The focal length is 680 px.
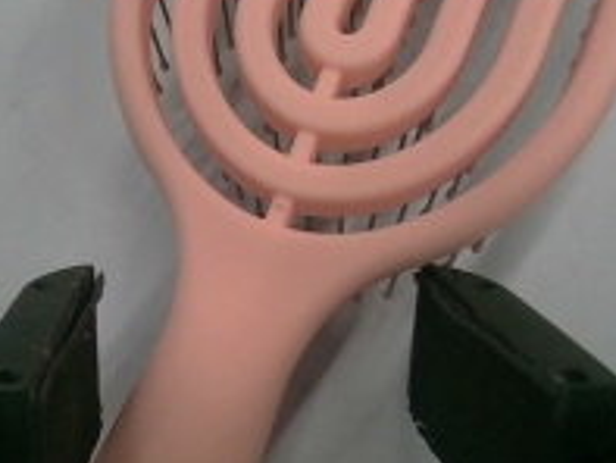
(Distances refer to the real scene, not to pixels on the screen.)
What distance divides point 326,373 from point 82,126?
0.067m

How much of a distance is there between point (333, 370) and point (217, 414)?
3.4 centimetres

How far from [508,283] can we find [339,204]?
0.042 metres

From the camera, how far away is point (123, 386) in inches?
4.56

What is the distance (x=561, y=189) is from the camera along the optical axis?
133 millimetres

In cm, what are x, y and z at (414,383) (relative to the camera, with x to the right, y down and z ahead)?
(1.6, 2.4, 11.1)

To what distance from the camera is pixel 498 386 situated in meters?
0.080

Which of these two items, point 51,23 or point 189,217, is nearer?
point 189,217

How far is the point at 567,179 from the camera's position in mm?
134

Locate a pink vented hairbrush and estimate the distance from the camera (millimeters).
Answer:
(351,64), 103 millimeters

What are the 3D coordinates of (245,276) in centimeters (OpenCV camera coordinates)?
(-0.9, 0.6, 9.7)

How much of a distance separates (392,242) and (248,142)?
2.5 centimetres

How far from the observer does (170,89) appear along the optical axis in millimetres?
131

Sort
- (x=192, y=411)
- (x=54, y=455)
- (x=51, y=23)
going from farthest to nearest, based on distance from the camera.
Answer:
(x=51, y=23) → (x=192, y=411) → (x=54, y=455)

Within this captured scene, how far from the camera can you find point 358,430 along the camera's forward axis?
11.7 centimetres

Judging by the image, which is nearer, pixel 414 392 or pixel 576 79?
pixel 576 79

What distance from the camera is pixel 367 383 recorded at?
12.0 centimetres

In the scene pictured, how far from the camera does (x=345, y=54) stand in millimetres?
103
